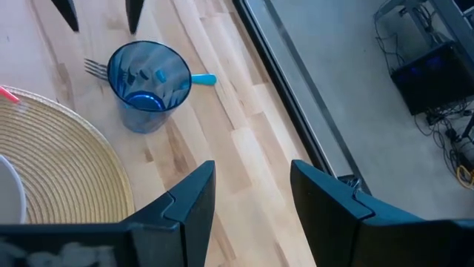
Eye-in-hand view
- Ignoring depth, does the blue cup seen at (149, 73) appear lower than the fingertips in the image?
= no
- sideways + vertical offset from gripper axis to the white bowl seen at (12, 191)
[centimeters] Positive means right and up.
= (-22.5, -7.9)
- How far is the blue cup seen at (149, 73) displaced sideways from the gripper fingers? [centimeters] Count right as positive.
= -12.6
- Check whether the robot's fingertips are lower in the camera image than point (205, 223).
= no
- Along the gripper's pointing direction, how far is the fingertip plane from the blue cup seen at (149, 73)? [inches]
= 9.1
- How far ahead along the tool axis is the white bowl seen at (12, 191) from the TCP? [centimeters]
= 9.8
